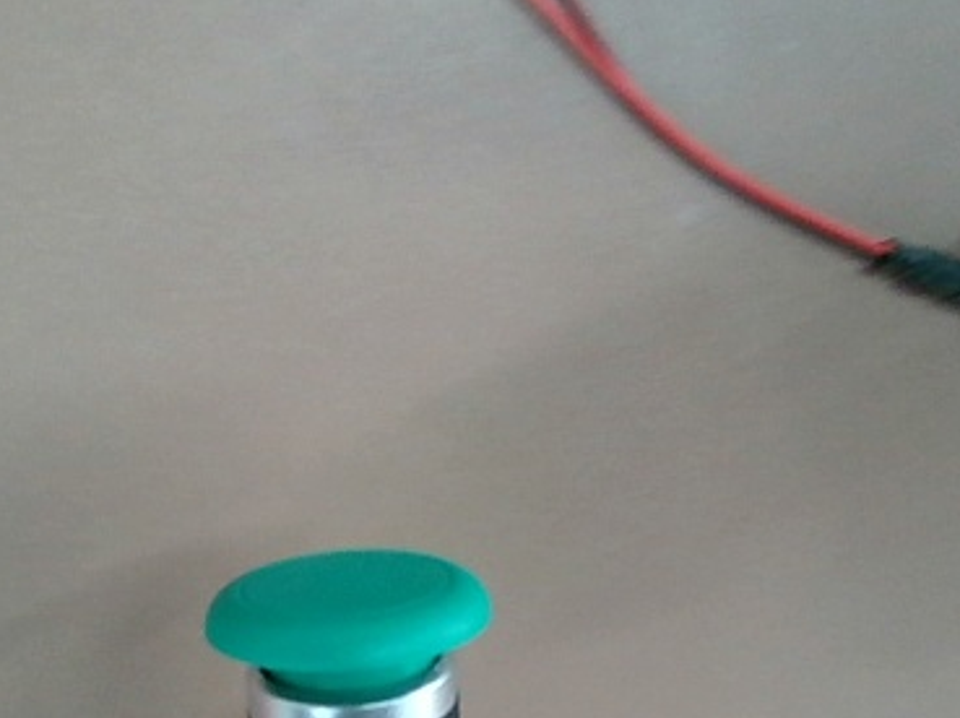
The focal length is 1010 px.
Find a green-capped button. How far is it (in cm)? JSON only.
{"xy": [349, 625], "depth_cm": 13.3}
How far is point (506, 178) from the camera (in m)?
0.227
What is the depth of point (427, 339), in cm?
23.3
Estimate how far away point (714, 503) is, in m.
0.264
